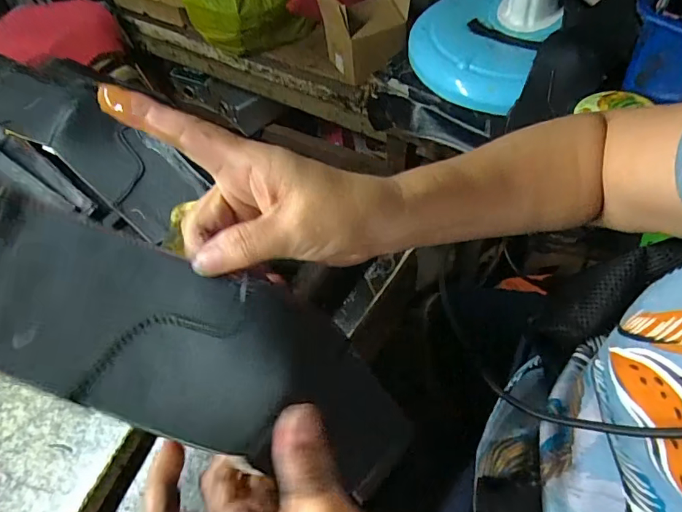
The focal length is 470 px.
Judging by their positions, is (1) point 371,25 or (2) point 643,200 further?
(1) point 371,25

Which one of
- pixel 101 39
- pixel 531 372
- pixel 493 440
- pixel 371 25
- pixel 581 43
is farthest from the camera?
pixel 101 39

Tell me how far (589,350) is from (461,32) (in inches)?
20.00

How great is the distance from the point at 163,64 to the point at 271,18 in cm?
50.9

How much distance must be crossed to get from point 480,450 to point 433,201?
25.4 centimetres

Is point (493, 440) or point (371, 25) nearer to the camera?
point (493, 440)

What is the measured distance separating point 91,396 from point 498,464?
0.295 metres

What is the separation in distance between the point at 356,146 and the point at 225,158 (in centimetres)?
110.2

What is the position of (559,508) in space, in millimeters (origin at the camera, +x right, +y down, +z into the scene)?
(131, 150, 268)

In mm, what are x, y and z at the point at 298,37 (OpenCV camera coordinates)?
(-94, -511, 1099)

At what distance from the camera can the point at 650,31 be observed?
1.651ft

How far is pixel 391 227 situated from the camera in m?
0.256

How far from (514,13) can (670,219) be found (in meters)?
0.512

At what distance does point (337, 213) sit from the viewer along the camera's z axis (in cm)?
24.0

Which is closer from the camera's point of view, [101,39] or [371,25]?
[371,25]

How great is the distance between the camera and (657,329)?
23.3 centimetres

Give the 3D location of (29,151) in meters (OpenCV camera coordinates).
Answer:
(-0.308, -0.105, 0.493)

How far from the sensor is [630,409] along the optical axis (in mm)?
238

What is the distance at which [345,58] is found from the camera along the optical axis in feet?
3.210

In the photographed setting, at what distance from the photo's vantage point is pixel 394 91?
71.2cm

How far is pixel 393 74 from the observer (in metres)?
0.710

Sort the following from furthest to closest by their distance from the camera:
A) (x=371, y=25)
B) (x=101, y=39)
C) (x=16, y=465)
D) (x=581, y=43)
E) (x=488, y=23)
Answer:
(x=101, y=39)
(x=371, y=25)
(x=488, y=23)
(x=581, y=43)
(x=16, y=465)

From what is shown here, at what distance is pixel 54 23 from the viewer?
1.167m
